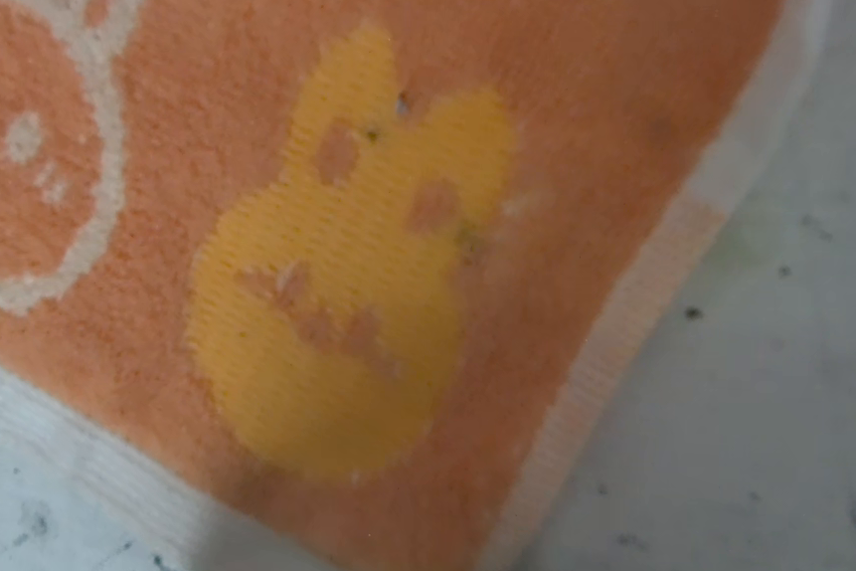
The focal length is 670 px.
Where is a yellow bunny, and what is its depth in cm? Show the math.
Pixel: (345, 270)
Edge pixels: (250, 456), (450, 94)
Size in pixels = sqrt((450 - 250)**2 + (456 - 94)**2) = 414 px
Physical size ~ 5.8 cm
Depth = focal length * physical size / size in pixels = 670 * 5.8 / 414 = 9.4 cm
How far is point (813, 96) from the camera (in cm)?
7.8
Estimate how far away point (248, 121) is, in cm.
9.0
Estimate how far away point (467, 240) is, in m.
0.09
